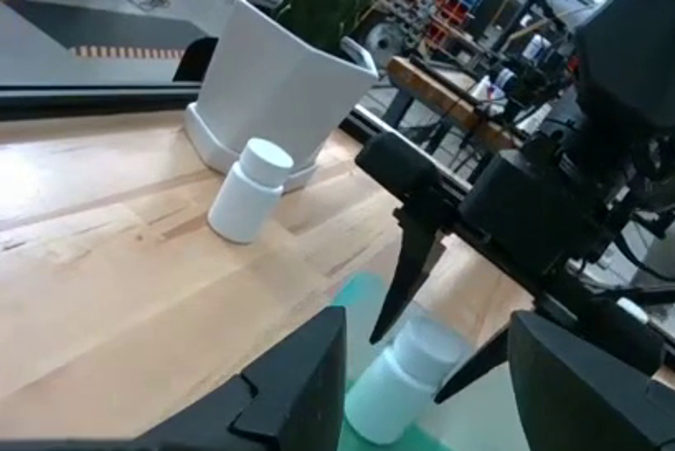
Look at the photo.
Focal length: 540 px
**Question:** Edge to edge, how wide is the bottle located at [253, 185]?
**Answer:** Maybe 3.9 centimeters.

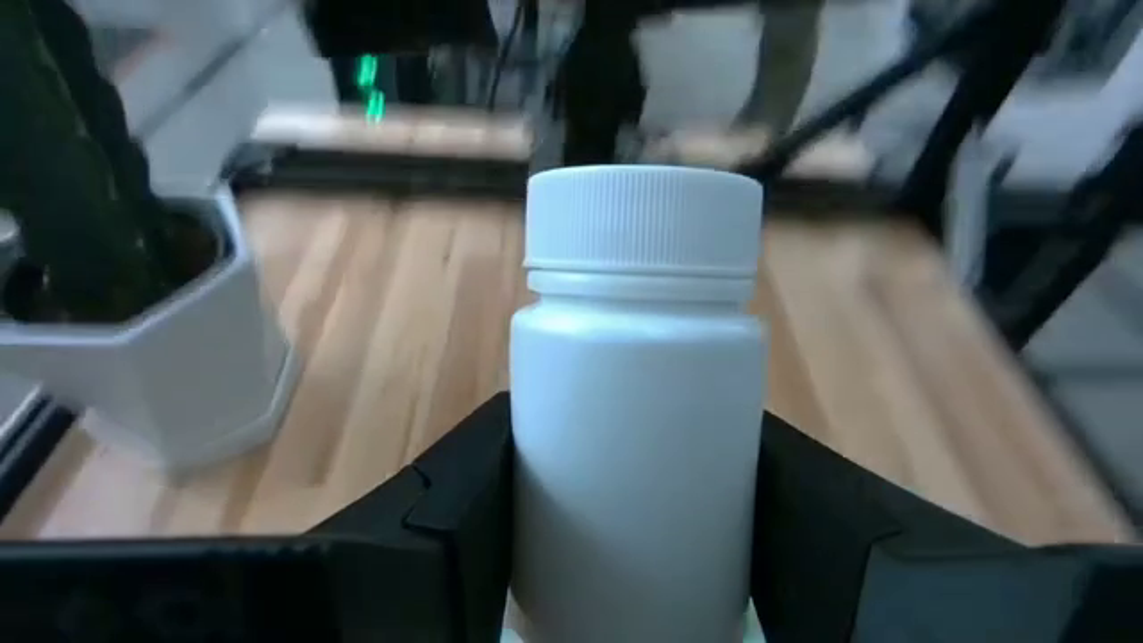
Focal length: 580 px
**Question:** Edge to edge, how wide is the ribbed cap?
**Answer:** Maybe 1.4 centimeters.

